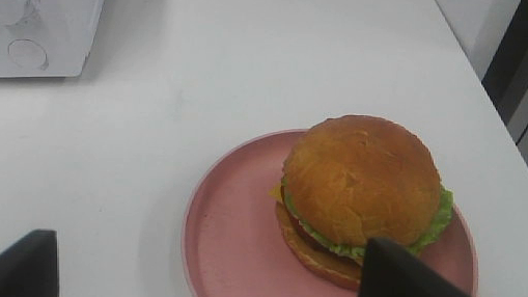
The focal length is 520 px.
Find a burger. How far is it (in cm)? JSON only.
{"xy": [361, 180], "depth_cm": 32.3}
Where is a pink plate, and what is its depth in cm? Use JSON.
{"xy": [235, 267], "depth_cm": 38.3}
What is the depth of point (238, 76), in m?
0.54
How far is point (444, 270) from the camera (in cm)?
37.3
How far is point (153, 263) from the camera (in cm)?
39.4
